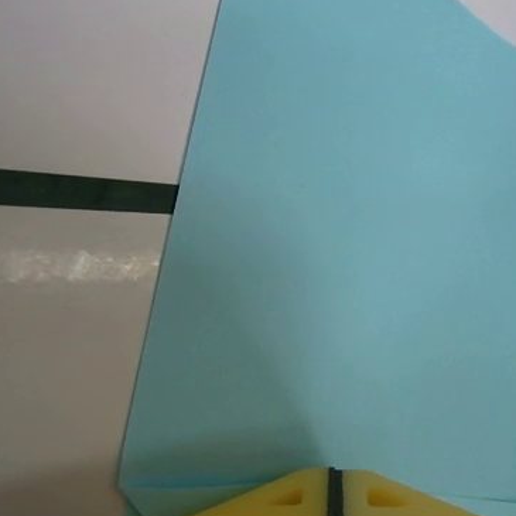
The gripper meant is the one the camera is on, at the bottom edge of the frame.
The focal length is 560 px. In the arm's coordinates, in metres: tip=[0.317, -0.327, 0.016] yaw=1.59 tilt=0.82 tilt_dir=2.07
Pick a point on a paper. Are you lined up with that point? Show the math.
Paper: pixel (373, 260)
Where the gripper would land if lowered vertically: (311, 482)
Gap right in the picture ≈ 0.014 m
Gap up in the picture ≈ 0.038 m
Picture right, in the arm's axes = (cos(yaw), sin(yaw)) = (cos(1.59), sin(1.59)) = (-0.019, 1.000)
Picture up, in the arm's axes = (-sin(yaw), cos(yaw)) = (-1.000, -0.019)
Move = gap right × picture right + gap up × picture up = 0.014 × (-0.019, 1.000) + 0.038 × (-1.000, -0.019) = (-0.038, 0.013) m
Target = tip + move = (0.317, -0.327) + (-0.038, 0.013) = (0.279, -0.314) m
Distance to move = √((-0.038)² + 0.013²) = 0.040 m
Lined up (within 0.02 m)? 0.040 ≥ 0.02, so no
